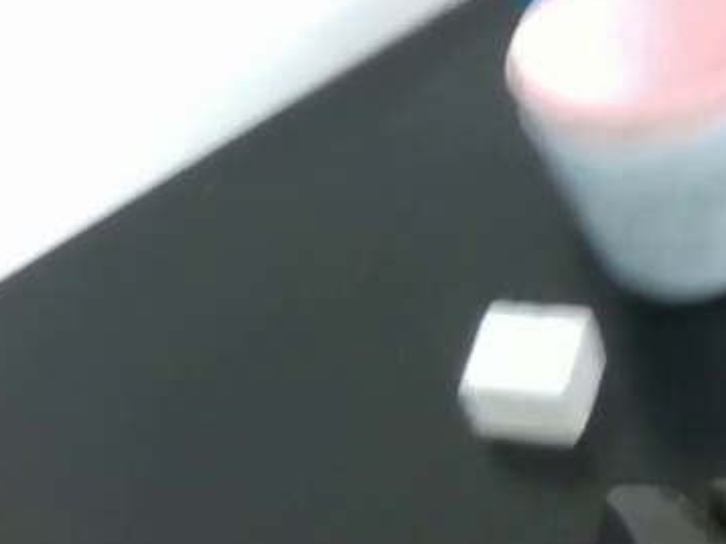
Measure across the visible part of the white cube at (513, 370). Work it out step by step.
Physical size ≈ 4.4 cm
Edges: (466, 364), (599, 382)
Size in the image = √((599 − 466)² + (382 − 364)²) = 134 px
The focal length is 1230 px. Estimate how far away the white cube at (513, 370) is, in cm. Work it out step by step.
Depth = focal length × physical size / size in the image = 1230 × 4.4 / 134 = 40.4 cm
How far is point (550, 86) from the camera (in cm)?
39.4
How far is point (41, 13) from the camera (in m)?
0.552
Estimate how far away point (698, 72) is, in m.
0.396
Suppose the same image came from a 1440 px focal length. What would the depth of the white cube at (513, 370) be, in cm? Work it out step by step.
Depth = focal length × physical size / size in the image = 1440 × 4.4 / 134 = 47.3 cm
